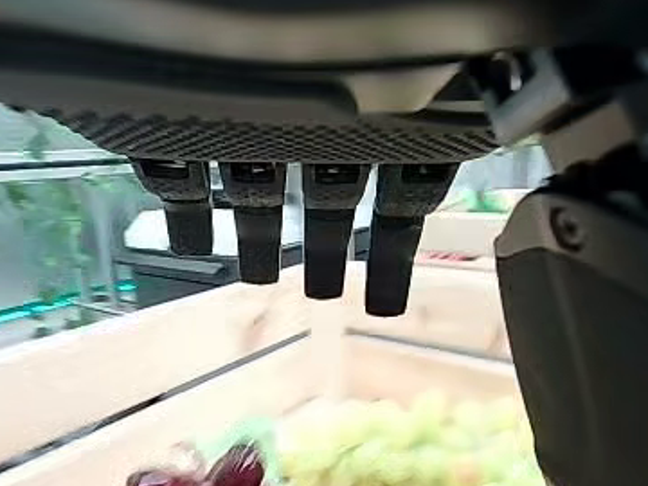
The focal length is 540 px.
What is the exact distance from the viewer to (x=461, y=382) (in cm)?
43.8

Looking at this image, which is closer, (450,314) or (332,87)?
(332,87)

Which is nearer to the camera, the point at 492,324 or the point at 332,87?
the point at 332,87

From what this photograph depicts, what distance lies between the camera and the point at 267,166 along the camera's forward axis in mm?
129

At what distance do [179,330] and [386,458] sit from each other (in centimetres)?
16.6

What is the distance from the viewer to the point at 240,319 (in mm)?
417

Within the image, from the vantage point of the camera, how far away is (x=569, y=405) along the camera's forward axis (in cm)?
7.4

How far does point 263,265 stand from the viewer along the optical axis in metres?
0.17

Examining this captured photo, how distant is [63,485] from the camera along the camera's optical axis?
306mm

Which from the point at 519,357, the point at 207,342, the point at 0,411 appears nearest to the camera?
the point at 519,357

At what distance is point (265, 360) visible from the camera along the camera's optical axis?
440 mm

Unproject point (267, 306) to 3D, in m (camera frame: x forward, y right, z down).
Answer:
(0.438, -0.046, 0.052)

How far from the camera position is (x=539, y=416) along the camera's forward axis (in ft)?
0.27

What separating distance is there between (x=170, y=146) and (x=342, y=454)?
319mm

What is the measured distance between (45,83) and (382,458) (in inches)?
13.17

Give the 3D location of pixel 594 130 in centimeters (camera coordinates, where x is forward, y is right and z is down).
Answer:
(6.2, 2.8, -1.1)

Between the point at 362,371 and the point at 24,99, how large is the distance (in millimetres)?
455

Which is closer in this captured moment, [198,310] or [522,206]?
[522,206]

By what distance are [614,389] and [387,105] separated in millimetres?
44

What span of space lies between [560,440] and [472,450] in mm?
286

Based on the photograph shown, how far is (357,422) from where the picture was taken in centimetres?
38.7

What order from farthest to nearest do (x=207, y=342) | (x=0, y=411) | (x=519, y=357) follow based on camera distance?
(x=207, y=342) → (x=0, y=411) → (x=519, y=357)

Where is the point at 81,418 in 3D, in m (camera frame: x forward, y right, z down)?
(0.319, -0.152, 0.109)
